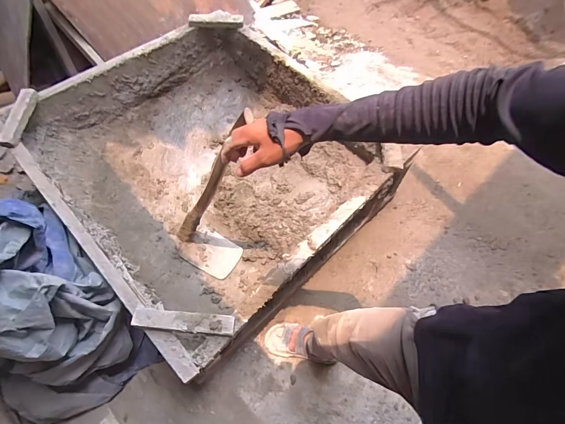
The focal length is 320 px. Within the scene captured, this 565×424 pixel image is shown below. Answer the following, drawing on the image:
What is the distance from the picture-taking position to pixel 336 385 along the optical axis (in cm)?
117.1

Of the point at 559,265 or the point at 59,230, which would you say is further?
the point at 559,265

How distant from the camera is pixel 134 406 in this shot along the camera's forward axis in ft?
3.673

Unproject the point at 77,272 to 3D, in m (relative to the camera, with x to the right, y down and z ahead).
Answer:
(-0.663, 0.196, 1.032)

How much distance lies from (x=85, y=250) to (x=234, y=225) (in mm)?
568

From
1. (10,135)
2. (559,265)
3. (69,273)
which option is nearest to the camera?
(69,273)

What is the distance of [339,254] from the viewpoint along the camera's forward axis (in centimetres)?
142.9

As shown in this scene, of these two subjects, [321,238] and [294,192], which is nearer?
[321,238]

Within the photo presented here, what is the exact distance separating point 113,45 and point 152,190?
2.550 feet

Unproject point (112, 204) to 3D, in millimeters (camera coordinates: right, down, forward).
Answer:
(-733, -30, 1386)

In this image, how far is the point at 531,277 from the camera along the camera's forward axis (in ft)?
4.730

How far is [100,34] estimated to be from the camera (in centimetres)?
159.2

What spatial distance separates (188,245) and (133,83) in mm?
856

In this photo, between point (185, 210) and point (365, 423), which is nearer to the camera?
point (365, 423)

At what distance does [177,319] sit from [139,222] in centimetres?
64.3

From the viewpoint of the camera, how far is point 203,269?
1285mm

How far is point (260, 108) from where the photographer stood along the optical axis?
173.8cm

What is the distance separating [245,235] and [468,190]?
1119mm

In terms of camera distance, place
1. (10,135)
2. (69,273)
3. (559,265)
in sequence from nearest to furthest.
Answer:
(69,273) → (10,135) → (559,265)

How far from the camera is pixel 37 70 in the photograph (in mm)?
1664

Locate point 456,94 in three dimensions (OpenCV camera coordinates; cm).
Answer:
(19.6, -13.3, 37.7)

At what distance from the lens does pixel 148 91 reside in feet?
5.388

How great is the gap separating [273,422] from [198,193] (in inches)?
38.76
